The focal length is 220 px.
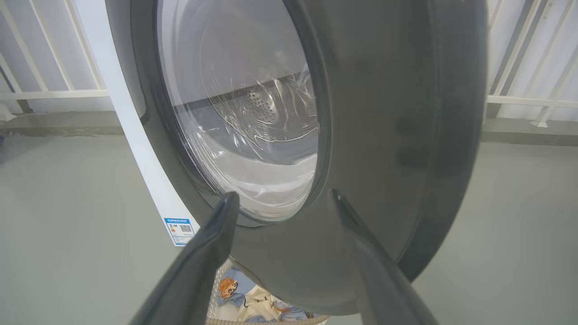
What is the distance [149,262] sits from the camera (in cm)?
57.9

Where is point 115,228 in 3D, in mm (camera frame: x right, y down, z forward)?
(-538, 217, 674)

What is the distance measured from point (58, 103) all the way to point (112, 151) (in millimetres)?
493

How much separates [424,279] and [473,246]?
21.7 centimetres

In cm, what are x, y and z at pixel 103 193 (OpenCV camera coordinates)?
(-69.8, 13.1, 81.6)

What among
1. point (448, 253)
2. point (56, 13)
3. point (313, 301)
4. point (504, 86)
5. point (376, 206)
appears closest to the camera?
point (376, 206)

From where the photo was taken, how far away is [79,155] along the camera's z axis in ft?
3.457

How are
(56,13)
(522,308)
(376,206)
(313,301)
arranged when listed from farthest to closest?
(56,13), (522,308), (313,301), (376,206)

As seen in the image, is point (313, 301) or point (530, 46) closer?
point (313, 301)

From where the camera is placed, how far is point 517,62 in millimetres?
1137

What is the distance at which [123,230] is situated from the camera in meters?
0.668

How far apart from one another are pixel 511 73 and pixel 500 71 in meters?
0.087

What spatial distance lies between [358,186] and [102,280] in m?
0.706

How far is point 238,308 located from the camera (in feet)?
1.544

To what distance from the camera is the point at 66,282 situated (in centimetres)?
52.4

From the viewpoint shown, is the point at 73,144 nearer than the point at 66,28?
No

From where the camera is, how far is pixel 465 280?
53.9 centimetres

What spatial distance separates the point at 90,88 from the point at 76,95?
8.5cm

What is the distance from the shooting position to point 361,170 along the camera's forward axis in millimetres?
124

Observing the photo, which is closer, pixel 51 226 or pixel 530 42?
pixel 51 226

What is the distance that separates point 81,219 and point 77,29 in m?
0.862

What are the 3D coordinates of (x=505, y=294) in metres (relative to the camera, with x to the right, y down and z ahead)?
(0.515, 0.325, 0.505)

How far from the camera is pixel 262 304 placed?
1.414 feet
